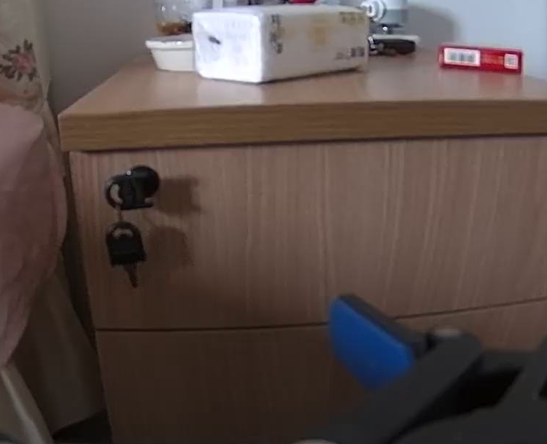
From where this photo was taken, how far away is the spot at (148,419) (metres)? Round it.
0.44
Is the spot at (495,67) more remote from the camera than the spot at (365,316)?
yes
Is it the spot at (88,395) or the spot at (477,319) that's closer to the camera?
spot at (477,319)
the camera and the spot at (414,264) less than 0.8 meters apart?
yes
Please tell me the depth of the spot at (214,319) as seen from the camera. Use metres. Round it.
0.40
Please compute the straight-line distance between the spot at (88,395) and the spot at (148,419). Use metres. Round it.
0.17
